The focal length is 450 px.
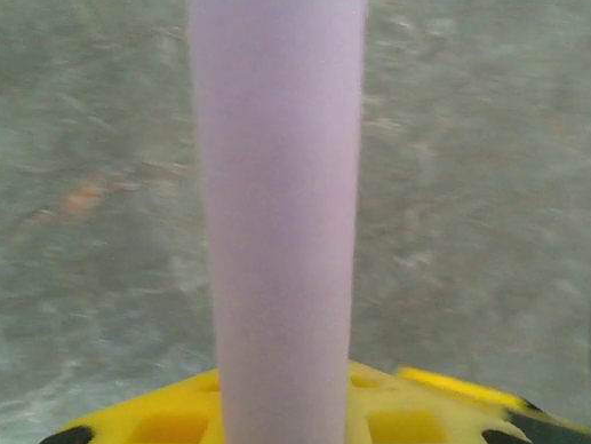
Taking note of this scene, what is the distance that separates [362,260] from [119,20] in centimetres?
18.0

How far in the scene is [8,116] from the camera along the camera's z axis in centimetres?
17.5

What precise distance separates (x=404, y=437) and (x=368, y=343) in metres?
0.211

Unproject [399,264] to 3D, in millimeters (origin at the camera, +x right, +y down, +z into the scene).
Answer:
(66, 27, 287)

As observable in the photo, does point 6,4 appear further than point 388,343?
No

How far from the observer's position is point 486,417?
6.7cm

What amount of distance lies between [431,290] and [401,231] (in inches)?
1.91

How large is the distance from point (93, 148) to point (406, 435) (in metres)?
0.172

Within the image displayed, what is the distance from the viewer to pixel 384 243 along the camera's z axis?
0.919 ft

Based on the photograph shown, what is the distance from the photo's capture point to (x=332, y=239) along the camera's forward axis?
0.160 ft

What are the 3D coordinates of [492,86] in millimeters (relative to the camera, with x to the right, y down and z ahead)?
(143, -99, 328)

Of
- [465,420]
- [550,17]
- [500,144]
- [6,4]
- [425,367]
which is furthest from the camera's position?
[550,17]

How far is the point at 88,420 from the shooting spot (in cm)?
6.8

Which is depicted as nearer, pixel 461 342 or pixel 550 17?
pixel 461 342

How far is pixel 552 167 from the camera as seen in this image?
37.3 cm

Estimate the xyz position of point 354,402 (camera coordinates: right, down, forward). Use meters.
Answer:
(0.009, 0.029, 0.072)

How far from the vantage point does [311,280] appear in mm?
49

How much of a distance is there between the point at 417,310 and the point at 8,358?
23.0 centimetres

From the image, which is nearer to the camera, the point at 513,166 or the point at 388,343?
the point at 388,343

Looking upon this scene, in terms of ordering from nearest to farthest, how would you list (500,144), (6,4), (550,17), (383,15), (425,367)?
(6,4) < (383,15) < (425,367) < (500,144) < (550,17)

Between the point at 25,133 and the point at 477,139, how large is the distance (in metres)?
0.280

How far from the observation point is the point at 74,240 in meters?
0.189

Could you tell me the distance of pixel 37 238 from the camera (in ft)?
0.597
